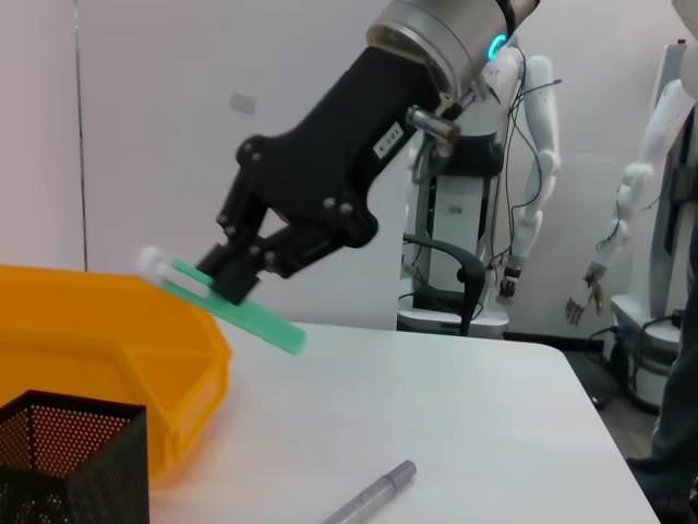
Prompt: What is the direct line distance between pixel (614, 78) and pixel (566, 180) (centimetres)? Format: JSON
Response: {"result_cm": 42.7}

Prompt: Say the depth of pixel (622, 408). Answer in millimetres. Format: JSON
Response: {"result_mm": 2499}

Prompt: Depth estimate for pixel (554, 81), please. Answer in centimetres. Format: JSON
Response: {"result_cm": 221.7}

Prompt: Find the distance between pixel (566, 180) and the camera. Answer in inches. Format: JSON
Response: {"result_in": 108.1}

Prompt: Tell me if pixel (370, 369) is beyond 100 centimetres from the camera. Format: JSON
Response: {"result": false}

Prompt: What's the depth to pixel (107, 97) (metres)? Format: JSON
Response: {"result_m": 0.796}

